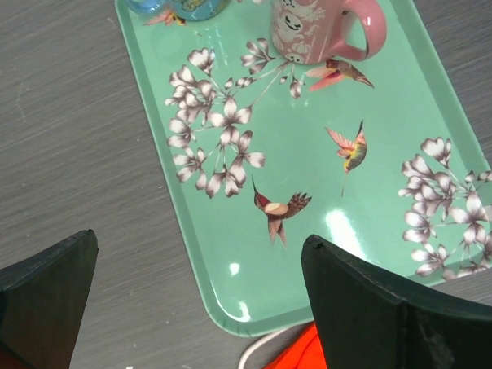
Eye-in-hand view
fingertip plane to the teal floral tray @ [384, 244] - 111 millimetres
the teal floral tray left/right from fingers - right by 187 millimetres
